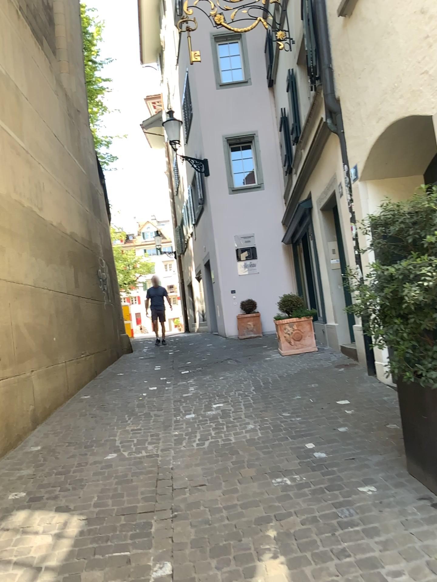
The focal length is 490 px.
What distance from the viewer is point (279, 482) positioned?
3.02 meters

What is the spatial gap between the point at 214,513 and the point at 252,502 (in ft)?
0.77

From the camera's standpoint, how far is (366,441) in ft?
11.5

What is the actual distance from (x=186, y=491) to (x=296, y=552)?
3.25 ft

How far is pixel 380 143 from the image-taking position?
4.41 metres

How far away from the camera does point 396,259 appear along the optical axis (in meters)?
2.65

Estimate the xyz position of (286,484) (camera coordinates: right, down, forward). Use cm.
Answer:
(41, 119, 297)

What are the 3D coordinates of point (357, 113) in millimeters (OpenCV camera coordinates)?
(1315, -1676, 4656)

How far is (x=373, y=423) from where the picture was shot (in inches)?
153

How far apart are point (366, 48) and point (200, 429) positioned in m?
3.73

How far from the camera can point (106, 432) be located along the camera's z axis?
447 cm

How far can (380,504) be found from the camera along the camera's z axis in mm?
2562

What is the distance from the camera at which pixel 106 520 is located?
2775 millimetres

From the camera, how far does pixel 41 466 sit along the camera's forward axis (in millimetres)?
3730

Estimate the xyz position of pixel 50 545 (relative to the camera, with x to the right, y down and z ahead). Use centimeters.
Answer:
(-89, 134, 256)

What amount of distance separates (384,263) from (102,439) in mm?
2874
